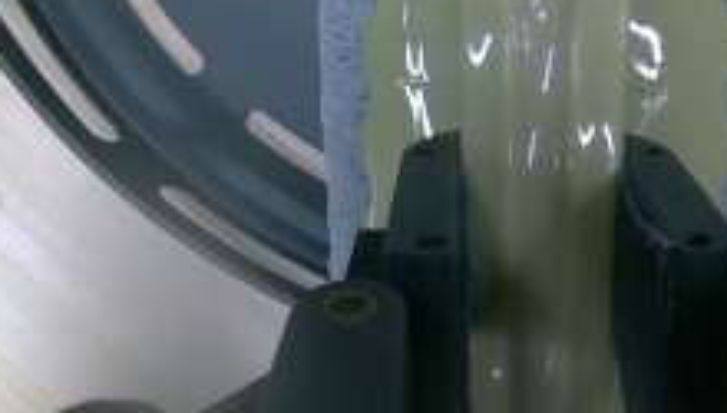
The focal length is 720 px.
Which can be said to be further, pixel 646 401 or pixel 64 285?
pixel 64 285

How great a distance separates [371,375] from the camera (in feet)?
0.21

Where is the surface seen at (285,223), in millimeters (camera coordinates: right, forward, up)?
(-25, 248, -5)

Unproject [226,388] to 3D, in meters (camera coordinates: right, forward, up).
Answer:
(-0.046, 0.265, -0.063)

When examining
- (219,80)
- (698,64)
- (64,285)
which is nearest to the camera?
(698,64)

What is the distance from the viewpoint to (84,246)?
0.27 meters

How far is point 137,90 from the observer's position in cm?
25.0

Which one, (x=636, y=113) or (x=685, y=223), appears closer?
(x=685, y=223)

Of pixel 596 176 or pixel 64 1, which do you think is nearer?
pixel 596 176

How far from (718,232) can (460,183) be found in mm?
32

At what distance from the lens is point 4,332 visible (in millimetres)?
280

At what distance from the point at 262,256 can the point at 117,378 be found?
0.233ft

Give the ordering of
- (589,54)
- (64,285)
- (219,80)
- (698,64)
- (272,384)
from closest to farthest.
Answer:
1. (272,384)
2. (589,54)
3. (698,64)
4. (219,80)
5. (64,285)

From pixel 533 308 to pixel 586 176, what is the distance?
1.9 centimetres

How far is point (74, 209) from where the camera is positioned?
0.871ft

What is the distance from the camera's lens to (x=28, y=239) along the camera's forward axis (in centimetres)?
27.1

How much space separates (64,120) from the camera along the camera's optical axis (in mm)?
219

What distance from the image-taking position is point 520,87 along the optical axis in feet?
0.30

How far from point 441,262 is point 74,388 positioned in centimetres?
23.7

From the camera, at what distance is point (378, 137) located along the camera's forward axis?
0.429 feet

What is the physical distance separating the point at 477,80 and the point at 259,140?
0.526ft

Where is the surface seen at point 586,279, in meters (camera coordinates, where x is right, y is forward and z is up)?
(0.029, 0.092, -0.009)

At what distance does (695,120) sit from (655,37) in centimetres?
1.9
